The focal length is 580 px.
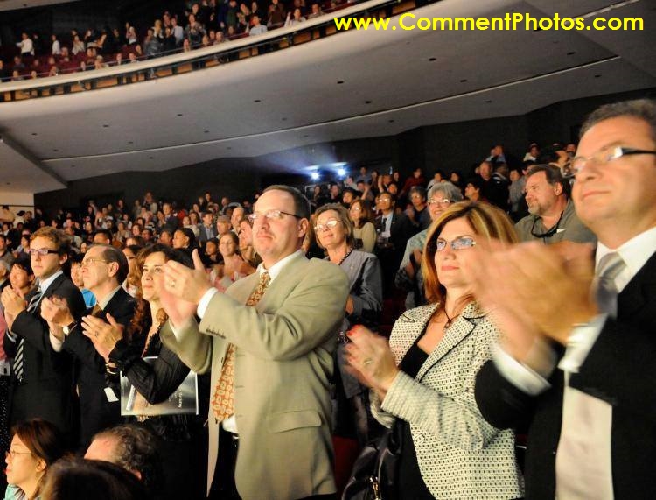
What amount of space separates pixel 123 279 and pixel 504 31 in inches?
255

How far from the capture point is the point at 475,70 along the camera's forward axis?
8859mm

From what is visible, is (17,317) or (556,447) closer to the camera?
(556,447)

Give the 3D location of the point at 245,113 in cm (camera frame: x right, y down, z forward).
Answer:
(-158, -261, 1100)

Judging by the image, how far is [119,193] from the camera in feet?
48.0

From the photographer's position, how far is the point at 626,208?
2.83ft

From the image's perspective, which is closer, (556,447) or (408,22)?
(556,447)

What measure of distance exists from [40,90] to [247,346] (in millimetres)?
11276

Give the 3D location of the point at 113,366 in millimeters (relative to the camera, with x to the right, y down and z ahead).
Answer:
(-757, 410, 2029)

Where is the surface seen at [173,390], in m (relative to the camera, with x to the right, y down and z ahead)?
(-0.52, 0.47, 1.94)

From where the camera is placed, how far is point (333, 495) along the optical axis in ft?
5.06

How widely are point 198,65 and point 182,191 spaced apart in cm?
493

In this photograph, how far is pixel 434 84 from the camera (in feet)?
31.1

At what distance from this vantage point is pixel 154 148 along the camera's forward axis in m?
13.0

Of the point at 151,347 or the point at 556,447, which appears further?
the point at 151,347

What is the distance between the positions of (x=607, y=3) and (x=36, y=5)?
12.5 meters

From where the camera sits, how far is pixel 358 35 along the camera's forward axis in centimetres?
811

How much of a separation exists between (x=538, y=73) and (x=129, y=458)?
9.06 metres

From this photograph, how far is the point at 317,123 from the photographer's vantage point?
455 inches

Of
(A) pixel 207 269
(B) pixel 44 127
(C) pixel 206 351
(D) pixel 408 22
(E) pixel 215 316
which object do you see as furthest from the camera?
(B) pixel 44 127

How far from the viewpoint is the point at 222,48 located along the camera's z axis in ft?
31.4

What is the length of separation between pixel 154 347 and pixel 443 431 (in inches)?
49.2

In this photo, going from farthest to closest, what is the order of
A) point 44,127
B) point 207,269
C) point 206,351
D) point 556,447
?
point 44,127, point 207,269, point 206,351, point 556,447
